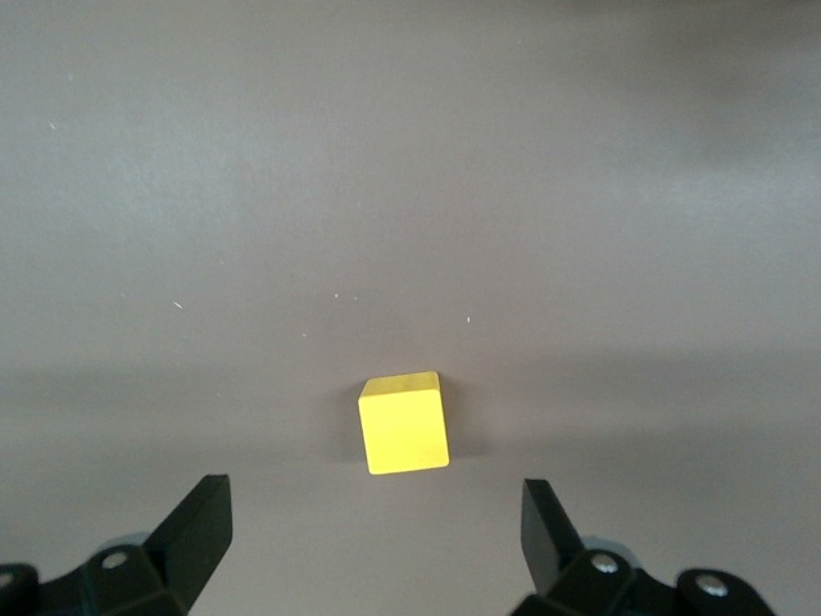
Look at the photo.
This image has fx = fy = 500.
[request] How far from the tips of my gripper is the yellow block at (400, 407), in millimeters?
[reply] 131 mm
